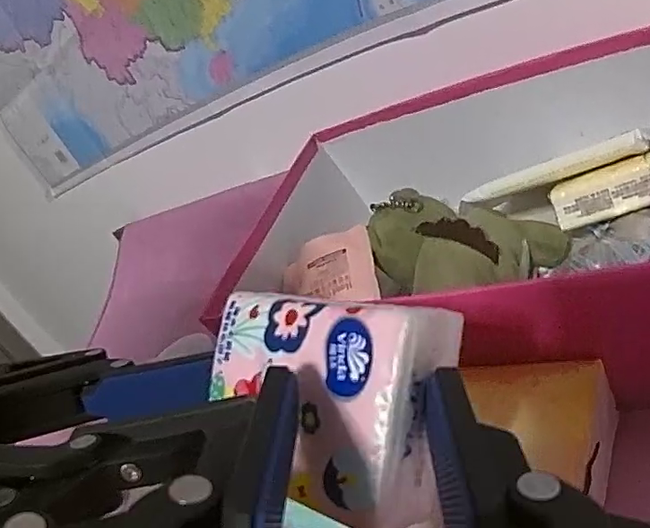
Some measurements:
Question: Compare the depth of the spot at 502,312 and the spot at 487,469. Which is farther?
Answer: The spot at 502,312

Question: Tell me how far into the scene the spot at 447,99 sits, measured from the camera.
Answer: Around 0.338 m

Question: which of the spot at 488,11 and the spot at 50,75 does the camera see from farther away
Answer: The spot at 50,75

Question: hey which is further back, the spot at 580,402 or the spot at 165,237
Answer: The spot at 165,237

Question: Tell me how far it is between the spot at 447,99 and the spot at 487,469.
Answer: Around 0.295 m

Question: How far is the spot at 165,237 to the spot at 488,11?
Answer: Around 0.464 m

